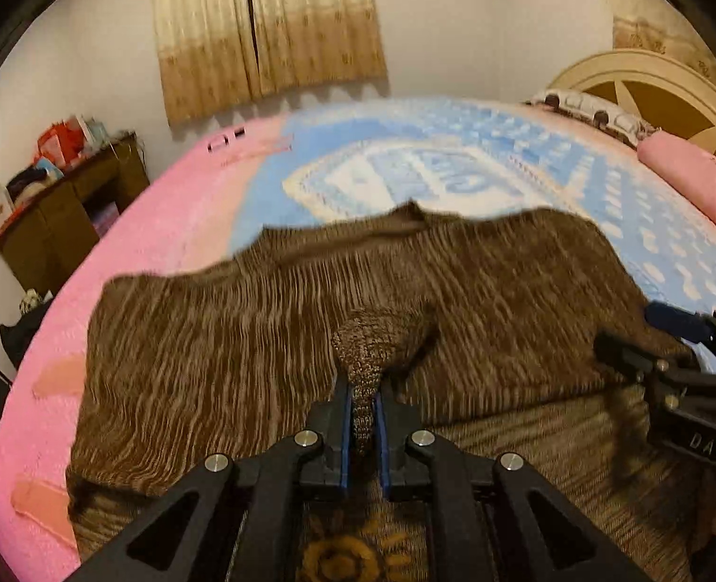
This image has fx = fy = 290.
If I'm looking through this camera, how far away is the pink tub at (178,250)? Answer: No pink tub visible
The spot at (212,263) or the brown knit sweater at (271,321): which one is farther away from the camera? Answer: The spot at (212,263)
The spot at (364,129) and the spot at (384,60): which one is nearer to the camera? Answer: The spot at (364,129)
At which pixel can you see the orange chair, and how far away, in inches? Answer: Not in the image
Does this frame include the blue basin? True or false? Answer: False
